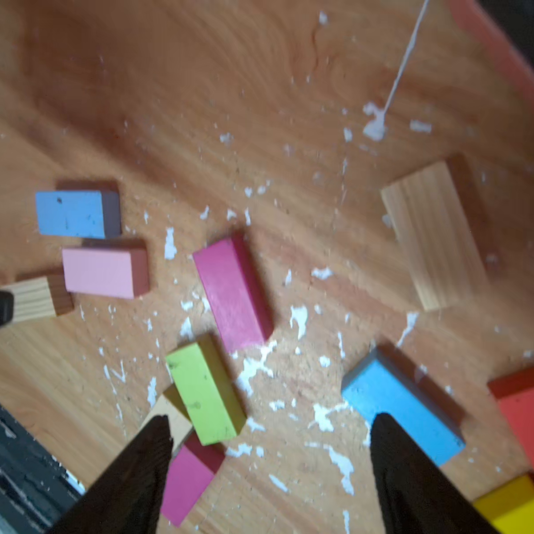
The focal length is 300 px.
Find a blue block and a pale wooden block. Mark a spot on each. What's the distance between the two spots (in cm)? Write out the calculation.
Blue block: pixel (74, 214), depth ≈ 20.3 cm
Pale wooden block: pixel (421, 201), depth ≈ 14.1 cm
Offset in the image plane ≈ 20.4 cm
Depth offset = 20.3 − 14.1 = 6.2 cm
Distance = √(offset in the image plane² + depth offset²) = √(20.4² + 6.2²) = 21.3 cm
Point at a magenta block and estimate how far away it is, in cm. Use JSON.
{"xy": [196, 464], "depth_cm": 20.2}
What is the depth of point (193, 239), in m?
0.197
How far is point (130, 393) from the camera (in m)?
0.233
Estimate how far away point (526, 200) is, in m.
0.140
